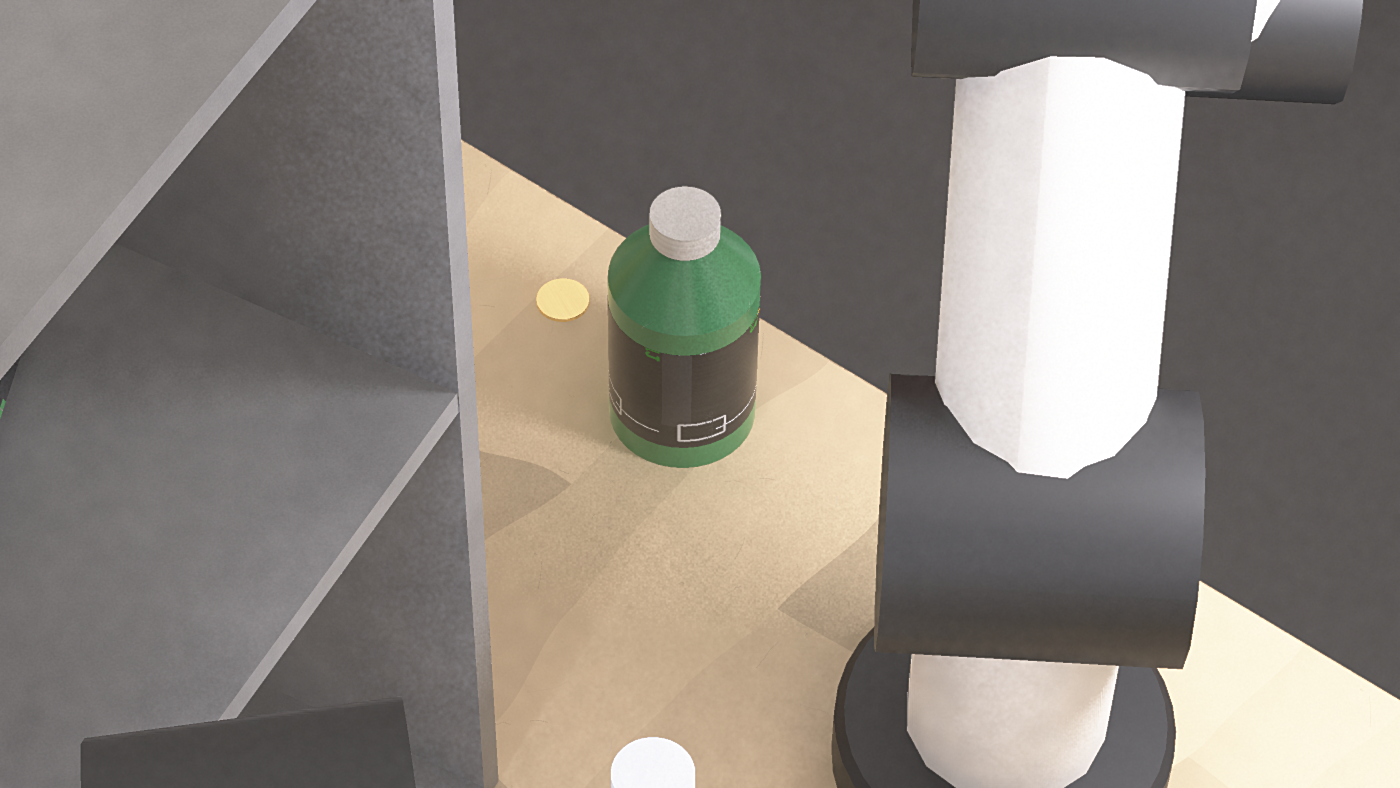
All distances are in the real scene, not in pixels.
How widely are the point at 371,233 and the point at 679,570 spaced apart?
1.237ft

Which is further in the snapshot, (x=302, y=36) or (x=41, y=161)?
(x=302, y=36)

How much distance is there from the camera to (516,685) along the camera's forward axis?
1530 mm

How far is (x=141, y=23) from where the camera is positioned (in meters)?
1.02

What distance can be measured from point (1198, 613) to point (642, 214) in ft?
3.54

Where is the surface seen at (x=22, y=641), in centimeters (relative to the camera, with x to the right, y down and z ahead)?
(-22.8, 8.3, 120.9)

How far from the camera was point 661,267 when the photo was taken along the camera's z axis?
59.92 inches

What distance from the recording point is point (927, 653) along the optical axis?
1.36m

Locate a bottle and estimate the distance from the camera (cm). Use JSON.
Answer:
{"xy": [683, 334], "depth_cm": 152.7}

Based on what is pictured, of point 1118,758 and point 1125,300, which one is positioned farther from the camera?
point 1118,758

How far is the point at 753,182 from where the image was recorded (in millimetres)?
2599

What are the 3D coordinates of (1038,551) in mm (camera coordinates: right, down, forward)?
(124, 58, 1321)

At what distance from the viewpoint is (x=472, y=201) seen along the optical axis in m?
1.70

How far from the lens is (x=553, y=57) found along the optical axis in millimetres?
2673

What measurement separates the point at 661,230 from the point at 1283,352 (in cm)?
108.7

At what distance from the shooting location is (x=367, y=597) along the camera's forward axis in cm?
141.7

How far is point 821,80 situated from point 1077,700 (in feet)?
4.27

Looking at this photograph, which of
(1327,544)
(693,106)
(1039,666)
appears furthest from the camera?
(693,106)
